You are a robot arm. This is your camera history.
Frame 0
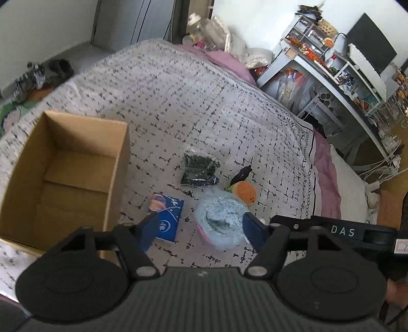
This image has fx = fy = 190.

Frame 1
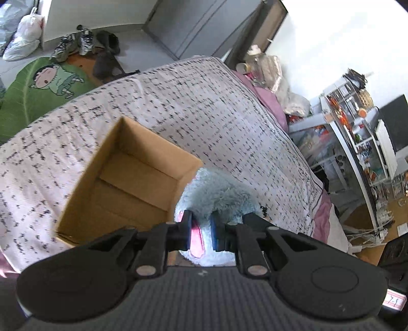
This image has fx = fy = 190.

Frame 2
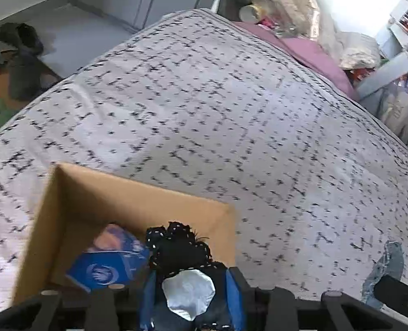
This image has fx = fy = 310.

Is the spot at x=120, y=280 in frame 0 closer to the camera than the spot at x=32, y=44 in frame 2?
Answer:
yes
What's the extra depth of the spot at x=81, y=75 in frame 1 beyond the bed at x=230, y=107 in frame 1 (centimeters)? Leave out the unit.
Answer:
21.7
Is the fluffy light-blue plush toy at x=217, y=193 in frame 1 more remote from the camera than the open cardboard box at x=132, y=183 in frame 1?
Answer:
no
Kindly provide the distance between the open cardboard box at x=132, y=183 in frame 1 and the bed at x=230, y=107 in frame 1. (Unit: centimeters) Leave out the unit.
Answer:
41.9
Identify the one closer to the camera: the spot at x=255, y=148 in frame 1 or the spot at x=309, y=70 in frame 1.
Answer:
spot at x=255, y=148 in frame 1
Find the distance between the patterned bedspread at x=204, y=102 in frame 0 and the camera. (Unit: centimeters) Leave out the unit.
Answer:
51.0
